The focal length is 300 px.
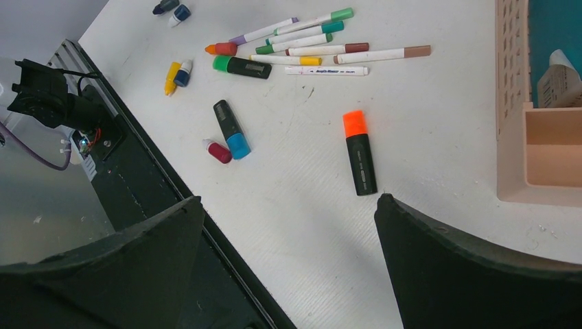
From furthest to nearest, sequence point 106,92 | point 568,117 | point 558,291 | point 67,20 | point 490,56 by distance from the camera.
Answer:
point 67,20, point 106,92, point 490,56, point 568,117, point 558,291

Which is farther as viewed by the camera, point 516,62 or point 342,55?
point 342,55

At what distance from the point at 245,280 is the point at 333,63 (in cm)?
32.3

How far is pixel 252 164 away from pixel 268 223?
90mm

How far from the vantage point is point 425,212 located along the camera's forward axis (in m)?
0.328

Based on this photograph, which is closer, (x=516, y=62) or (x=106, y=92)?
(x=516, y=62)

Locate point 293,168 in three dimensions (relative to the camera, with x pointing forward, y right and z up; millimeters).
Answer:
(404, 3, -2)

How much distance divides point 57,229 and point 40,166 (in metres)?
0.180

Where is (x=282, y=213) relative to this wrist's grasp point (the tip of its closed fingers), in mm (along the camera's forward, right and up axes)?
(245, -11, -44)

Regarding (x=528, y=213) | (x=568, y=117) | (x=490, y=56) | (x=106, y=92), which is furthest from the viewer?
(x=106, y=92)

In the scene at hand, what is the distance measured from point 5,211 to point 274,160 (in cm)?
67.9

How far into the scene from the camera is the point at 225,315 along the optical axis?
0.392m

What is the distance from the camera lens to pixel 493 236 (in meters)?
0.298

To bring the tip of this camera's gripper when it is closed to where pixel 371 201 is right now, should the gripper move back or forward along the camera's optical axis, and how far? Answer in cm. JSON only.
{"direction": "forward", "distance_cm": 20.4}

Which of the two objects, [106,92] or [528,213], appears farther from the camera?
[106,92]

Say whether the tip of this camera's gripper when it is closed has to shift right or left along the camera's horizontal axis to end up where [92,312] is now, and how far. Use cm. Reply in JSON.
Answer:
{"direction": "left", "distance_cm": 4.4}

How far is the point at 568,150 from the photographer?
0.287m

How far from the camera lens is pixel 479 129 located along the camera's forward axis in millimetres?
326

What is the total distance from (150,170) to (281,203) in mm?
258

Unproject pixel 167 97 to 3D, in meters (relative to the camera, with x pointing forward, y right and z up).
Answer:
(0.537, -0.226, 0.127)

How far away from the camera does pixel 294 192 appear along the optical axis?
39.5 centimetres

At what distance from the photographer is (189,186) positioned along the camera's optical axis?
46.7 centimetres

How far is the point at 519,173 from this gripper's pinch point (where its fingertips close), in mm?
206

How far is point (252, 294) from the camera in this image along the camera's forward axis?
38.7 cm

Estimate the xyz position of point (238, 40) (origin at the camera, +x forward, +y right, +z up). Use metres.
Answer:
(0.490, -0.088, 0.210)

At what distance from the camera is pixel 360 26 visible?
0.415 metres

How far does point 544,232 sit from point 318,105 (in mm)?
285
